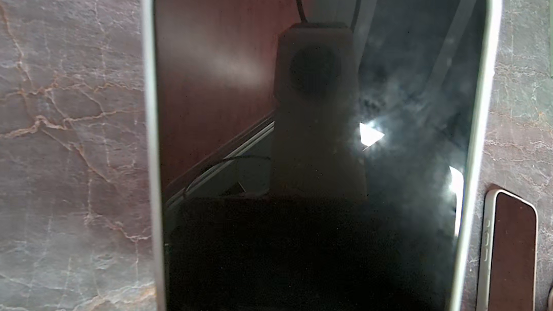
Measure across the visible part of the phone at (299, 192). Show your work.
Real size ≈ 7.5 cm
Endpoints: (151, 192), (474, 192)
Size in pixels = 474 - 151 = 323 px
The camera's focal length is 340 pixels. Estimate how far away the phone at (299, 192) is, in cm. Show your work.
Depth = focal length · real size / size in pixels = 340 · 7.5 / 323 = 7.9 cm
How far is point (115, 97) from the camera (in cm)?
20.1
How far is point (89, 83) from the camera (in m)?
0.196
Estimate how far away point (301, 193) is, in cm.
7.9
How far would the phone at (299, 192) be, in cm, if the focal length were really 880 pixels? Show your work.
Depth = focal length · real size / size in pixels = 880 · 7.5 / 323 = 20.4 cm
